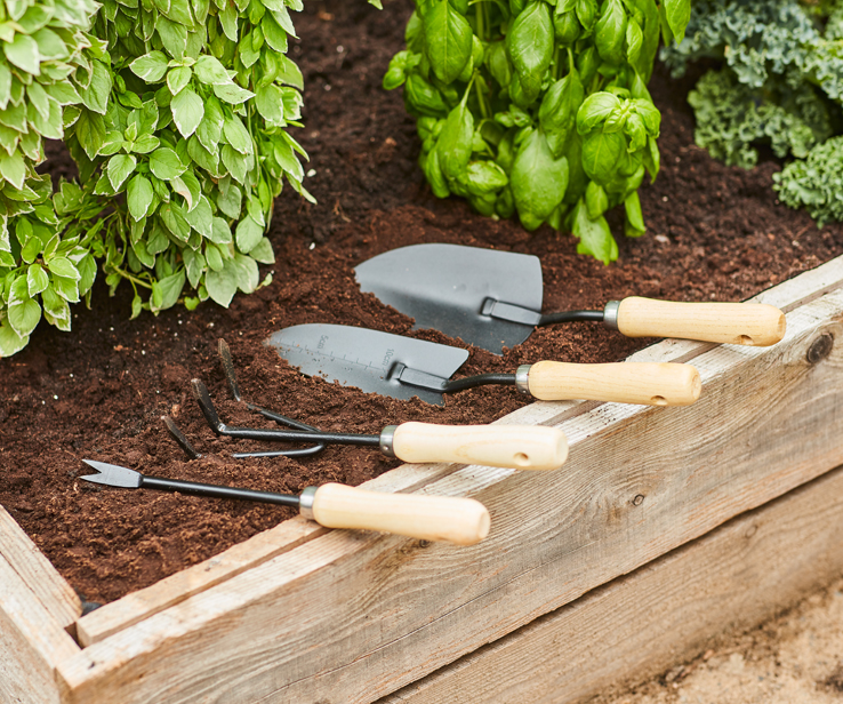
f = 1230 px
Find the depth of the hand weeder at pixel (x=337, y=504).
71.6 cm
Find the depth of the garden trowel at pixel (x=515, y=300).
97.5 cm
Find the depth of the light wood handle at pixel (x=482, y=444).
72.0 cm
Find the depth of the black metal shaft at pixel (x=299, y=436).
81.1 cm
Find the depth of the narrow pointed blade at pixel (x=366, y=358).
91.4 cm
